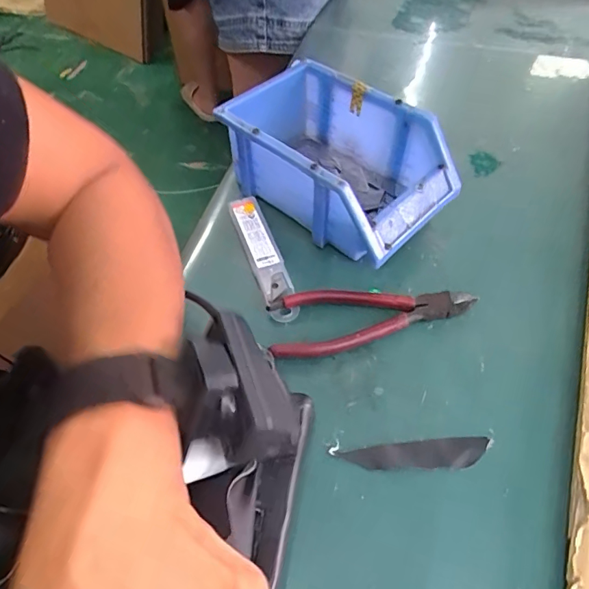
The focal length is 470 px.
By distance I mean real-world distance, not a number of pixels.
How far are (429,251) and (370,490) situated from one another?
199 mm

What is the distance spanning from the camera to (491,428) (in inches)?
11.79

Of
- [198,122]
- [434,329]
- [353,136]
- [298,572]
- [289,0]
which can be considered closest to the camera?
[298,572]

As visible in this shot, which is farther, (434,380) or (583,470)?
(434,380)

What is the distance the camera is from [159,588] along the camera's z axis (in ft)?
0.512

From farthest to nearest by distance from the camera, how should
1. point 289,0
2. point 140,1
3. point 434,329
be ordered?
point 140,1
point 289,0
point 434,329

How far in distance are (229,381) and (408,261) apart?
22.6 centimetres

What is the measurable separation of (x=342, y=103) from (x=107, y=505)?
385mm

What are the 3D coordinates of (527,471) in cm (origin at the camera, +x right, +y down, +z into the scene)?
(14.1, 10.7, 28.2)

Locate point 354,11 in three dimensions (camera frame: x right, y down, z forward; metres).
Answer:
(0.082, -0.389, 0.643)

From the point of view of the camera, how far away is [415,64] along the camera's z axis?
0.656m

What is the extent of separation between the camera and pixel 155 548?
162mm

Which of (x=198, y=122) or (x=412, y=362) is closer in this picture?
(x=412, y=362)

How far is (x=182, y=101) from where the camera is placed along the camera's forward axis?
1.794 meters

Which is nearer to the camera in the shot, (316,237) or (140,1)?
(316,237)

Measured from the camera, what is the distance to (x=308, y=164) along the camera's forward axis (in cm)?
35.1

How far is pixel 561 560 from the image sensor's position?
0.253 meters

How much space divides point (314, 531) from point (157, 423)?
0.133 m

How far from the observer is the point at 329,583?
253 millimetres

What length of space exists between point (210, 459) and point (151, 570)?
0.075 metres

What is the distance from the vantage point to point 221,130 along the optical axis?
5.170ft

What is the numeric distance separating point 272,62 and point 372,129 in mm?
325

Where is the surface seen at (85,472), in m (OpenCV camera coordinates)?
(-0.074, 0.064, 0.167)
